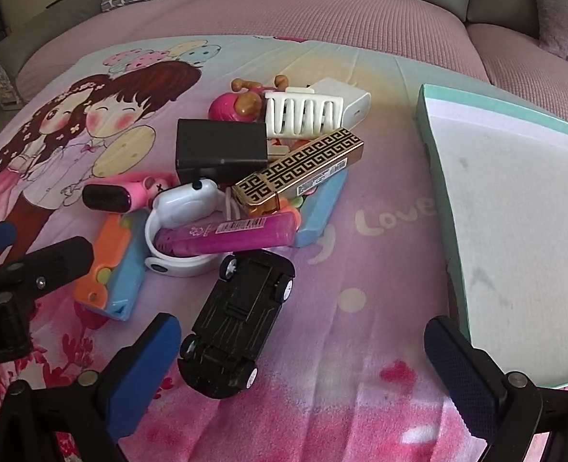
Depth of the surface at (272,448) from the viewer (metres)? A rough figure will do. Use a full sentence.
From the lens, the surface at (272,448) is about 0.11 metres away.
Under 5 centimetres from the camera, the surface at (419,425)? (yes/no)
no
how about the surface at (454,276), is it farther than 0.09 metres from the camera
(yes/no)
yes
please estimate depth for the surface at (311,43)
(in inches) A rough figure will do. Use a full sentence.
Measured from the camera, the surface at (311,43) is 13 inches away.
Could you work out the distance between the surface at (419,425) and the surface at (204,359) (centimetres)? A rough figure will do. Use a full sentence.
Going straight from the surface at (419,425) to the surface at (204,359) covers 11 centimetres.
